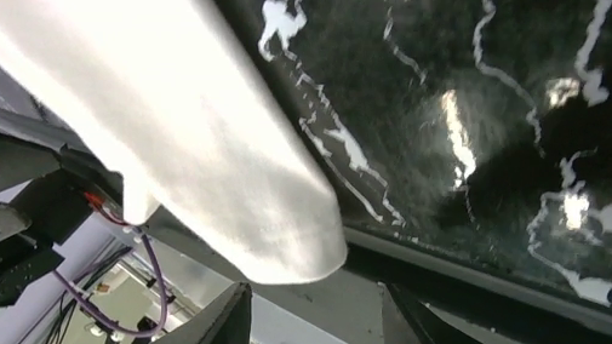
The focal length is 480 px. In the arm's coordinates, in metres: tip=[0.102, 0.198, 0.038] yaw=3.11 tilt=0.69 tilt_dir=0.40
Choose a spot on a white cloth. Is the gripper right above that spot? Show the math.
White cloth: at (104, 24)
Spot straight below the gripper: (370, 221)
Offset right in the image ≈ -0.078 m
Offset up in the image ≈ 0.054 m
Image right, in the arm's axes = (cos(yaw), sin(yaw)) = (cos(3.11), sin(3.11)) = (-1.000, 0.032)
Image up, in the arm's axes = (-sin(yaw), cos(yaw)) = (-0.032, -1.000)
Move = offset right × image right + offset up × image up = -0.078 × (-1.000, 0.032) + 0.054 × (-0.032, -1.000) = (0.076, -0.056) m
New position = tip + move = (0.102, 0.198) + (0.076, -0.056) = (0.178, 0.142) m
Length of the move = √(0.076² + (-0.056)²) = 0.094 m
Lined up (within 0.02 m)? 0.094 ≥ 0.02, so no
